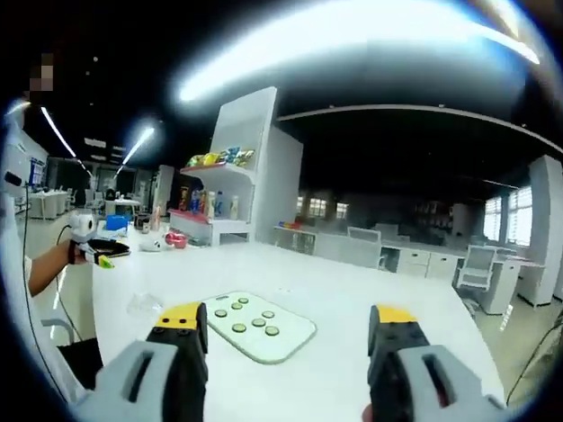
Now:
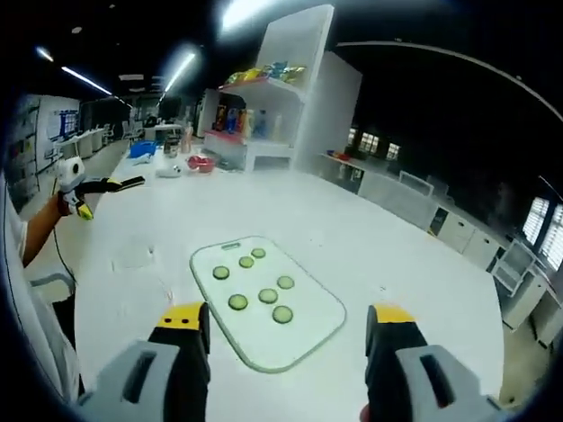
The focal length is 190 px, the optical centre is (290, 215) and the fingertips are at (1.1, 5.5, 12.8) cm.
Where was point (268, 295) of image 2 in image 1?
[259, 322]
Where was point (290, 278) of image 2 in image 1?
[270, 312]
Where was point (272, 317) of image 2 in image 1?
[265, 333]
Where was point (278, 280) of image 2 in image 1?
[262, 313]
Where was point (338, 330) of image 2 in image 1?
[314, 335]
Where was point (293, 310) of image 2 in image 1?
[279, 328]
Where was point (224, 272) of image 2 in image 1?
[223, 312]
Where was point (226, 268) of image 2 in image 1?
[223, 310]
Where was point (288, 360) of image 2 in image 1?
[283, 355]
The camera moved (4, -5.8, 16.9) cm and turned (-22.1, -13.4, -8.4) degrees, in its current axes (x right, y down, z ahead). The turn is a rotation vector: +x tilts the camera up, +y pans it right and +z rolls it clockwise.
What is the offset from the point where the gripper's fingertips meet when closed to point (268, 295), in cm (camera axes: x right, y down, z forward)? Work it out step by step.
In image 1: (259, 322)
Lens distortion: too large to triangulate
Estimated depth ~ 30.1 cm
Right of the camera ~ -3.8 cm
Down from the camera ~ 13.6 cm
Offset = (right, down, depth) - fingertips = (-3.8, 13.6, 30.1) - (1.1, 5.5, 12.8) = (-4.9, 8.1, 17.3) cm
Is that point where the fingertips would close? no
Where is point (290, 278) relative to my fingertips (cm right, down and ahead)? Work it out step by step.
In image 1: (270, 312)
Lens distortion: too large to triangulate
Estimated depth ~ 35.1 cm
Right of the camera ~ -0.1 cm
Down from the camera ~ 12.1 cm
Offset = (right, down, depth) - fingertips = (-0.1, 12.1, 35.1) - (1.1, 5.5, 12.8) = (-1.2, 6.6, 22.3) cm
Is that point where the fingertips would close? no
